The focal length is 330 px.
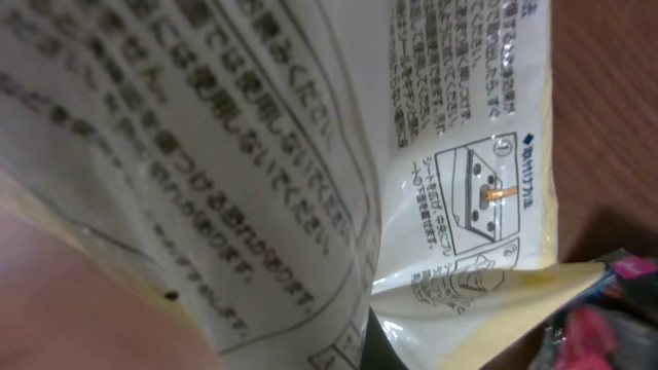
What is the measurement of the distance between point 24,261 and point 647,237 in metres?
0.319

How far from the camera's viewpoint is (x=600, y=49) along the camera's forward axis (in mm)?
139

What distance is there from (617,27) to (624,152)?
0.179 feet

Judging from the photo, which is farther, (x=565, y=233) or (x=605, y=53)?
(x=565, y=233)

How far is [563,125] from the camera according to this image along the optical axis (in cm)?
14.8

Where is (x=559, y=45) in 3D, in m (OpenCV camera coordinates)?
(0.098, -0.058, 0.139)

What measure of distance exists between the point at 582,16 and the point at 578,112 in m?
0.039

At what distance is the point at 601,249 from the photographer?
0.536ft

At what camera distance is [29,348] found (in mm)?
195

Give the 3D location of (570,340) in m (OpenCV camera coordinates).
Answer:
(0.119, 0.077, 0.162)

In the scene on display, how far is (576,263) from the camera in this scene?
0.164 metres

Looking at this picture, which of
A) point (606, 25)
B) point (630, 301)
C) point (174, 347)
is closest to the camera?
point (606, 25)

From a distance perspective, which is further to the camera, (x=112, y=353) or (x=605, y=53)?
(x=112, y=353)

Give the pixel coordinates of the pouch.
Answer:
[257, 154]

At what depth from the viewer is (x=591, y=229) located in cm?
16.1

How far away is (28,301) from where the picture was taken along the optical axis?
185 mm

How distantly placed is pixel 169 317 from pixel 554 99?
221 millimetres

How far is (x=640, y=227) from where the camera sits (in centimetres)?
15.9
